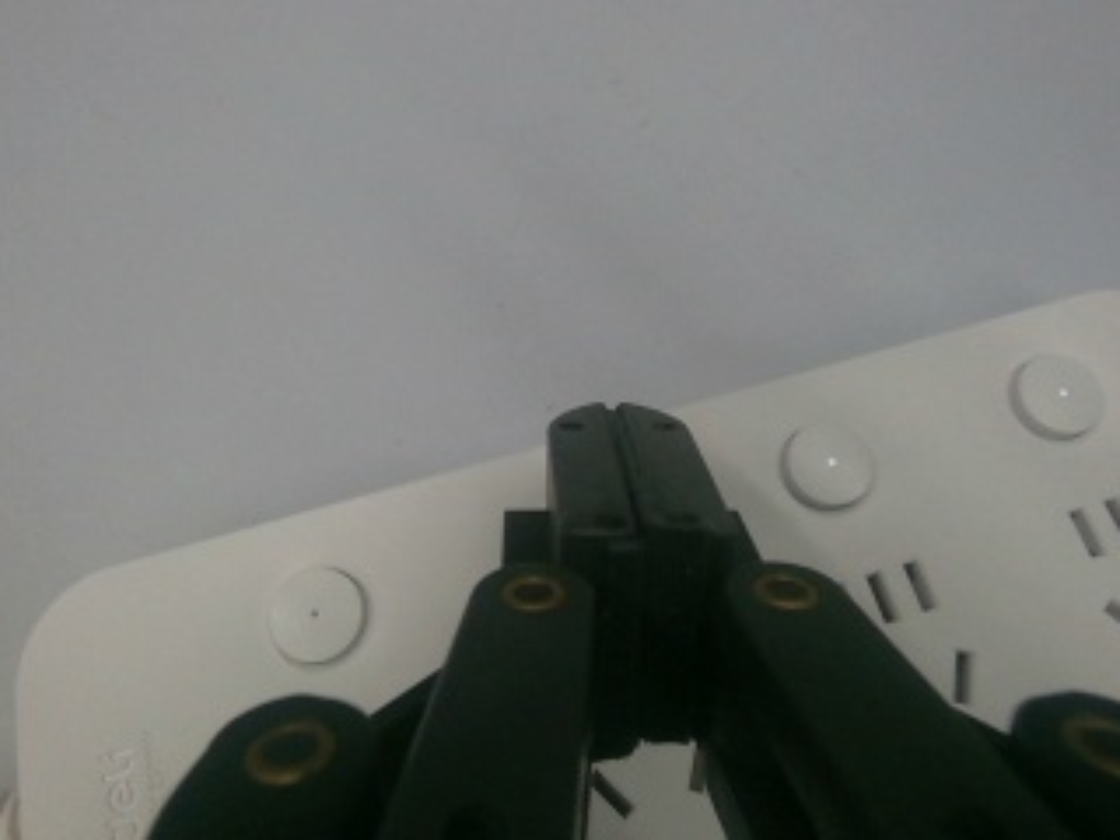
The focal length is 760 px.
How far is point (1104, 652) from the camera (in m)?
0.114
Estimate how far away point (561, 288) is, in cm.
16.9
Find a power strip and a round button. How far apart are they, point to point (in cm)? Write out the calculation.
Power strip: at (1009, 470), depth ≈ 12.4 cm
Round button: at (824, 460), depth ≈ 12.3 cm
Gap in the image plane ≈ 3.1 cm
Depth gap = 12.4 - 12.3 = 0.1 cm
Distance = √(gap in the image plane² + depth gap²) = √(3.1² + 0.1²) = 3.1 cm
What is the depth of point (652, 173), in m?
0.179
